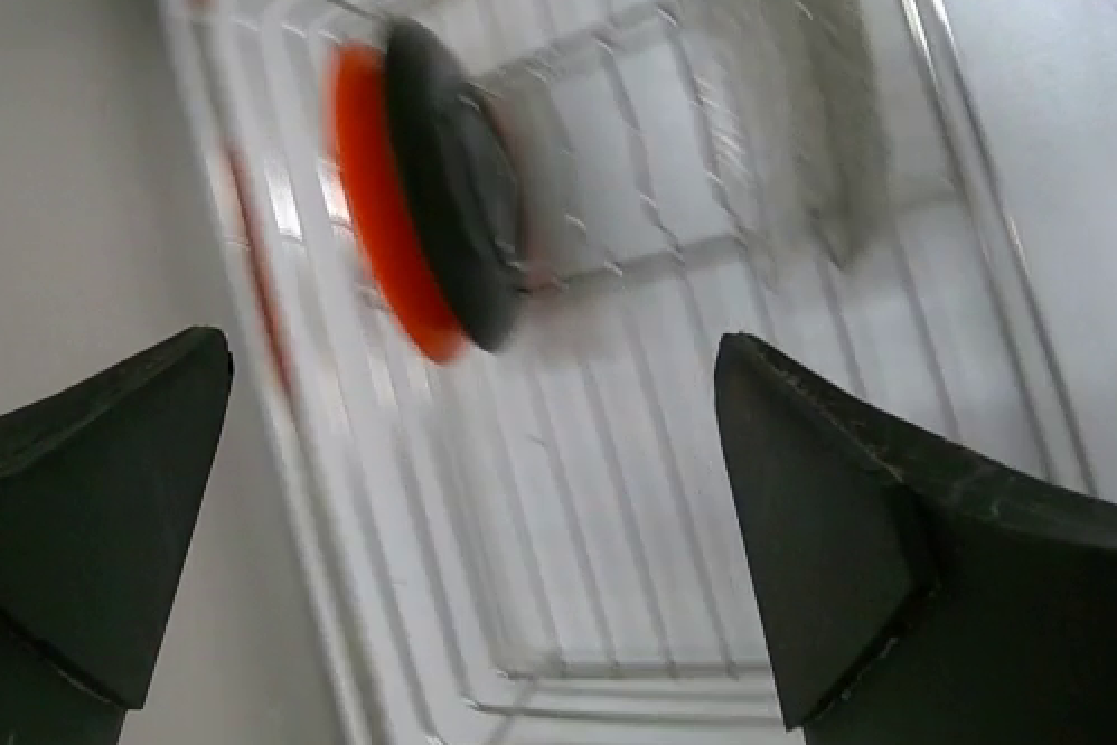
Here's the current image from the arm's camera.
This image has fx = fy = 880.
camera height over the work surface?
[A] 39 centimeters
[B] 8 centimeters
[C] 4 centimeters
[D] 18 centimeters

A

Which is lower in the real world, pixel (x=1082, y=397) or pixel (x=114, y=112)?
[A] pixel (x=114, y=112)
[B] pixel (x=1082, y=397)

B

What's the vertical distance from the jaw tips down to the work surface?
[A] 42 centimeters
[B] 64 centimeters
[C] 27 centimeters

C

